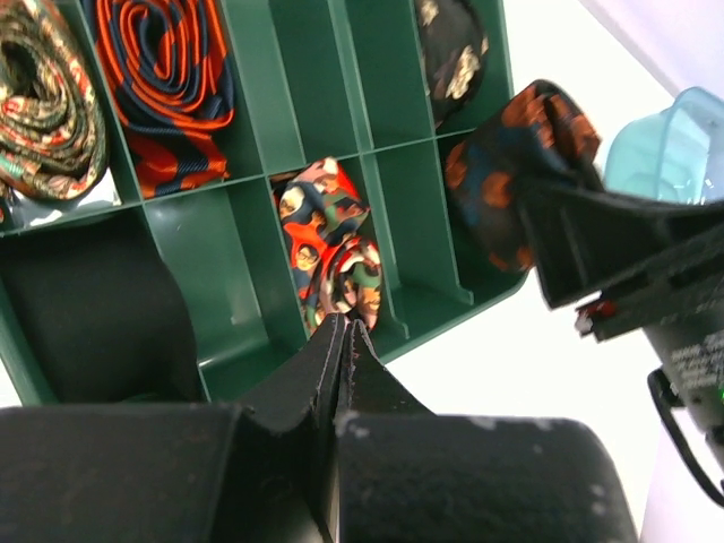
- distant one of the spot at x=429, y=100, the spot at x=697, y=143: spot at x=697, y=143
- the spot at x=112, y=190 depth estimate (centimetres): 21.6
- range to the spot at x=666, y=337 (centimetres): 19.7
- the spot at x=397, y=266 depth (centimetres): 34.5
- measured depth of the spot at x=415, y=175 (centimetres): 30.1
